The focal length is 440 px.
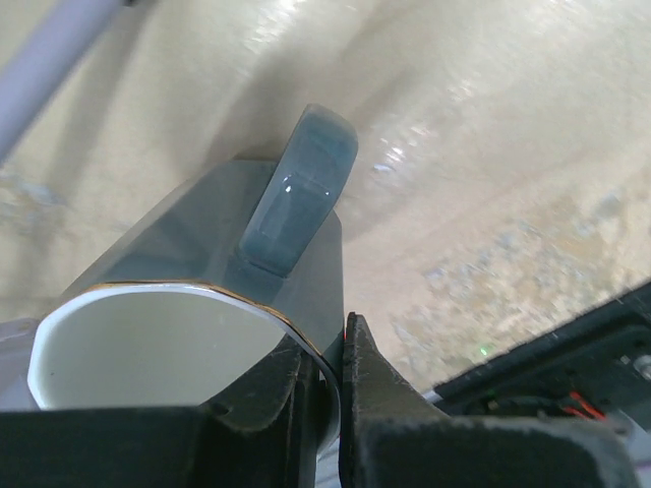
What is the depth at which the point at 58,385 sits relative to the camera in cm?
12.3

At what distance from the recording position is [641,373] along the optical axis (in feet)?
0.792

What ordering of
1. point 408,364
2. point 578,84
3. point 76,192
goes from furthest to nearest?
point 408,364, point 76,192, point 578,84

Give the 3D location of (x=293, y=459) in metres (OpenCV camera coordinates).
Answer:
(-0.005, 0.033, 0.068)

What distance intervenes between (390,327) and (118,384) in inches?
6.23

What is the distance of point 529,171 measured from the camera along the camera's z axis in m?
0.185

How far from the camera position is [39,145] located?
211mm

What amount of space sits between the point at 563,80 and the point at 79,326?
0.593ft

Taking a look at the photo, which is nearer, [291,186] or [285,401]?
[285,401]

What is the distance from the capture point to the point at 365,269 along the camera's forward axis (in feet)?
0.764

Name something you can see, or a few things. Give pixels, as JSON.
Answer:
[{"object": "grey-blue mug", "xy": [224, 229]}]

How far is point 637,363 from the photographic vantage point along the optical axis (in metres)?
0.236

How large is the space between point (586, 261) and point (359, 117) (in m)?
0.136

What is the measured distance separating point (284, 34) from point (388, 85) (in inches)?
1.71

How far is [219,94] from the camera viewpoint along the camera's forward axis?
0.600 ft

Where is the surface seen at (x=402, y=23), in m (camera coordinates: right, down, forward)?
(0.028, -0.079, 0.156)

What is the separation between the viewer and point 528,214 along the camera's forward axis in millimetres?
198
